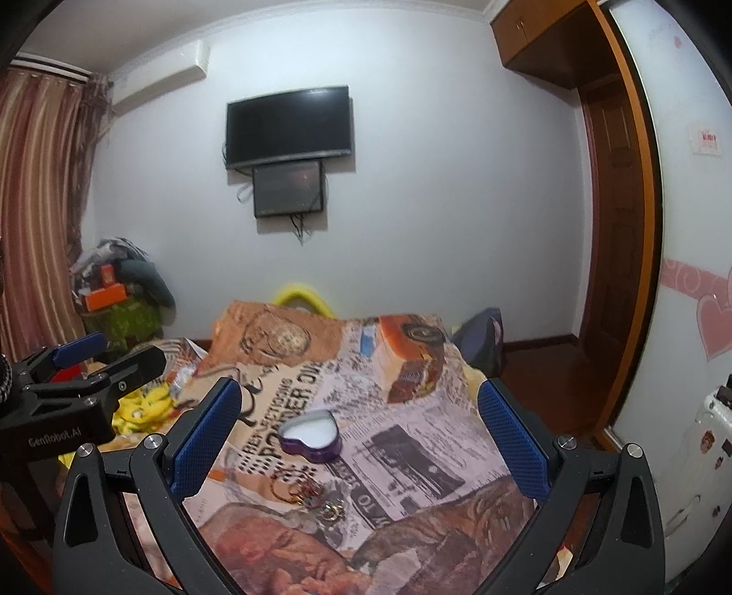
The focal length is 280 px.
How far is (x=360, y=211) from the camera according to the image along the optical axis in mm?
1543

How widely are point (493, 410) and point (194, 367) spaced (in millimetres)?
953

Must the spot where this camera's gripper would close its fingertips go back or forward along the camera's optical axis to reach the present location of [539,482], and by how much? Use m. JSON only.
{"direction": "back", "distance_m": 0.068}

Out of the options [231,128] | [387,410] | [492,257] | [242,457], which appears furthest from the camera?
[492,257]

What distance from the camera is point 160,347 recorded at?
107.2 centimetres

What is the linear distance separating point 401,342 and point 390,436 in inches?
18.03

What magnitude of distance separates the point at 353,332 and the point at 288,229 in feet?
2.84

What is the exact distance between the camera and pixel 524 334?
1804mm

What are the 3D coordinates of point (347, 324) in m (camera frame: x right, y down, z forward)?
(-0.035, 0.081, 1.062)

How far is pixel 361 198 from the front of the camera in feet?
4.99

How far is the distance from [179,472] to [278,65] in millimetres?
1992

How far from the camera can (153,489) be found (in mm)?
46

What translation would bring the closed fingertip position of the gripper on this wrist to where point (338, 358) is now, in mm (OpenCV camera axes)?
(-53, 119, 651)

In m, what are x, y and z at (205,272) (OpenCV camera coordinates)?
(-0.973, -0.193, 1.617)

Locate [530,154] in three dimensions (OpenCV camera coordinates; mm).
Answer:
(1146, -987, 1426)

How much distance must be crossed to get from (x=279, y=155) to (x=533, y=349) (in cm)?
216.1

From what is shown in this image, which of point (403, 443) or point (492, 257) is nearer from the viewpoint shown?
point (403, 443)

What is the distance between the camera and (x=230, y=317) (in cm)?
87.5

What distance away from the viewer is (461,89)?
1.31m

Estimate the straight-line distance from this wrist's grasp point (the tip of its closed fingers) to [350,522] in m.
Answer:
0.26

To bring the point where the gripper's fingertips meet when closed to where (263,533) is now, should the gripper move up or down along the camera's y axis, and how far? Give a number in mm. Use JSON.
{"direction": "down", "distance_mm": 230}

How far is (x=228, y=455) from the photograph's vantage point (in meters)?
0.35

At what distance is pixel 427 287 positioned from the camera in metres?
1.68

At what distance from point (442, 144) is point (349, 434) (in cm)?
160.3

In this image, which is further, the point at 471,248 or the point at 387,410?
the point at 471,248

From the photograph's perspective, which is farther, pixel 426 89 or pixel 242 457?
pixel 426 89

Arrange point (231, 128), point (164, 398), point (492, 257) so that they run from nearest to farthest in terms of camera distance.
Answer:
point (164, 398)
point (231, 128)
point (492, 257)
